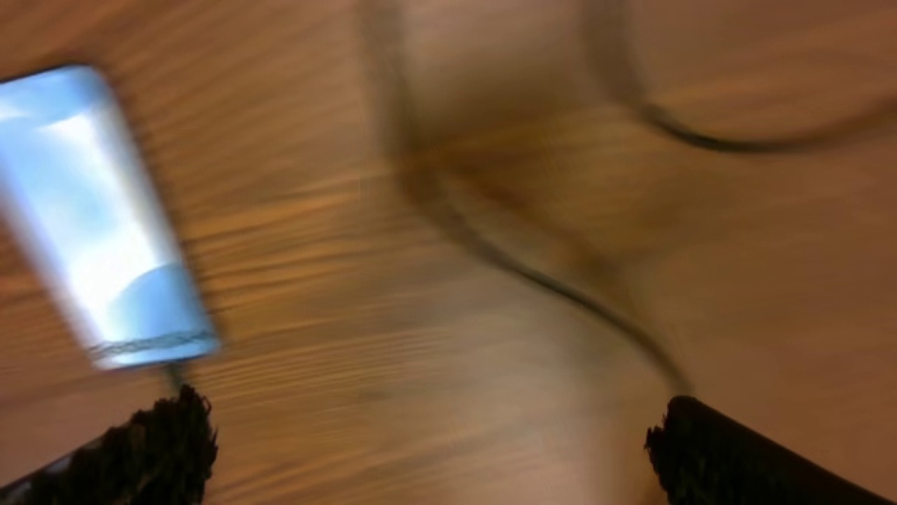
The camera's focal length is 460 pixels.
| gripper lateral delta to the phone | 185 millimeters left |
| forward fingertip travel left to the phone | 143 millimeters |
